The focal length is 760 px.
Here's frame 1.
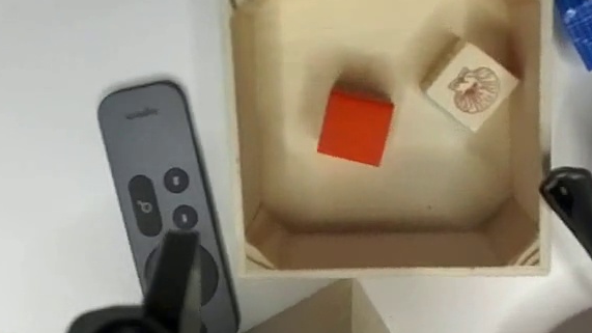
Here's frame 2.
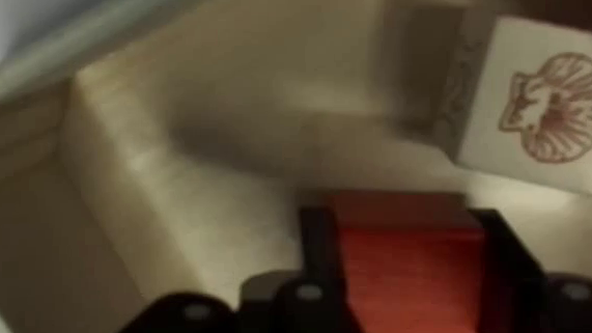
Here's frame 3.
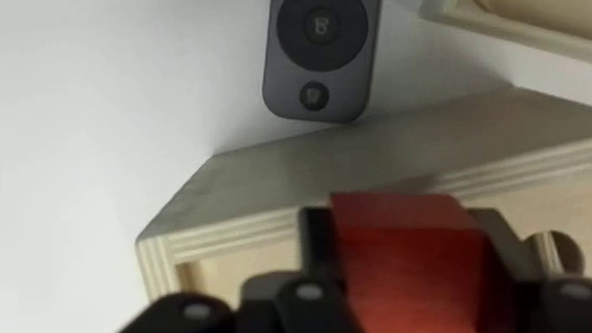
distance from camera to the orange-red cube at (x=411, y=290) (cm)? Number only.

15

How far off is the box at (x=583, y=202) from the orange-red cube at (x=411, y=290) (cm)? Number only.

8

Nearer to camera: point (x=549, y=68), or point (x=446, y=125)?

point (x=446, y=125)

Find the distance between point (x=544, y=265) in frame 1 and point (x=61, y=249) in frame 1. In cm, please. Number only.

24

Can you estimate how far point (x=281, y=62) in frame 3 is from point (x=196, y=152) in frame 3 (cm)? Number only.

6

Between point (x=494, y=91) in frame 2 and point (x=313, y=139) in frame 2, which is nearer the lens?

point (x=494, y=91) in frame 2

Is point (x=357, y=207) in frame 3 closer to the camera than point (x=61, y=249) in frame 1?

Yes.

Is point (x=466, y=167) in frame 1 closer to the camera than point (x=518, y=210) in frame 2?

No.

